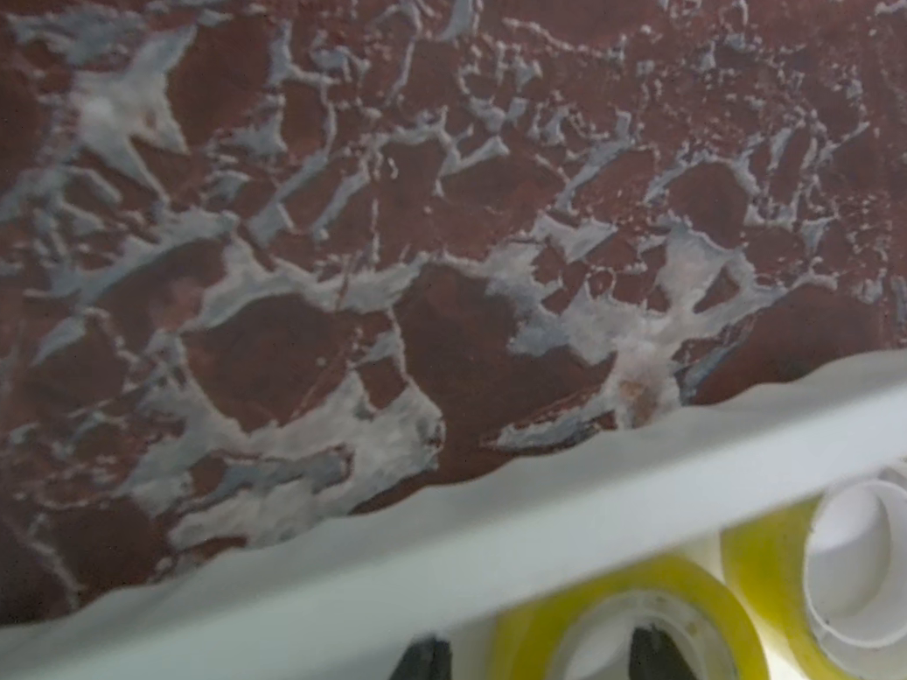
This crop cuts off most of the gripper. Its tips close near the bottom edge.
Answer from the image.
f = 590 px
Give me the fingertip distance to the pale tape roll at (560, 641). I need it in cm. Digits only.
0.6
